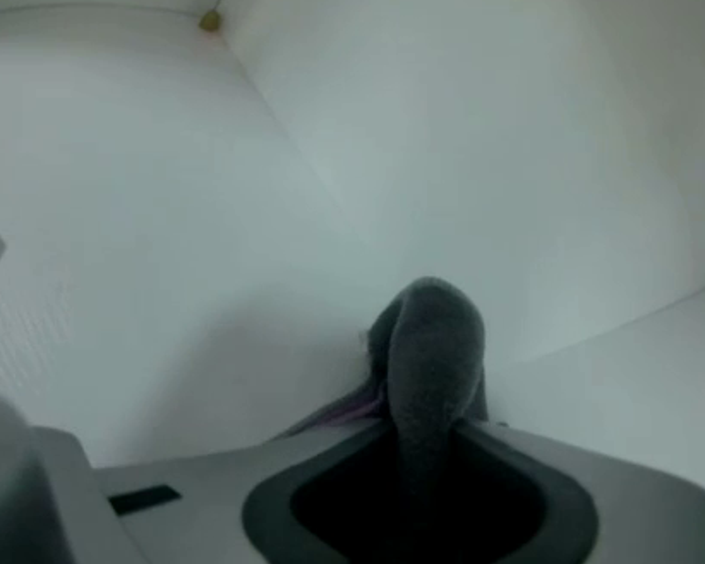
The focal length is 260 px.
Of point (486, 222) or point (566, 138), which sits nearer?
point (566, 138)

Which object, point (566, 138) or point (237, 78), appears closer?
point (566, 138)

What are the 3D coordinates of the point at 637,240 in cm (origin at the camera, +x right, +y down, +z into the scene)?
(14.3, -2.4, 8.1)

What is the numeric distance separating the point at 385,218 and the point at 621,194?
135mm

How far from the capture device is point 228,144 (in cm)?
15.0

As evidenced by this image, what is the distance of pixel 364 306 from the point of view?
0.568ft

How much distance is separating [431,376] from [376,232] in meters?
0.101

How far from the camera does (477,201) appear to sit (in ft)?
0.407

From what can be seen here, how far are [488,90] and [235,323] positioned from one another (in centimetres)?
16.4

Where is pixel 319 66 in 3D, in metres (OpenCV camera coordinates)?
(-0.028, -0.132, 0.140)

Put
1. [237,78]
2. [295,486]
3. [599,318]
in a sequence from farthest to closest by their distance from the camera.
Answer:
[237,78] > [599,318] > [295,486]

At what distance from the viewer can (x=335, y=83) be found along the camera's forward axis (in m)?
0.139

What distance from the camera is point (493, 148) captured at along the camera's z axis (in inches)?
4.26

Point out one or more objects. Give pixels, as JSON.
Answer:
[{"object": "white shelf", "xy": [704, 364]}, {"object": "dark grey cloth", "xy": [429, 350]}]

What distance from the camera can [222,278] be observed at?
0.127 m

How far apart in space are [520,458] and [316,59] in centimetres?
22.1

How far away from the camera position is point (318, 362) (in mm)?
140

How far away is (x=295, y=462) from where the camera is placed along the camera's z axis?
0.236 ft
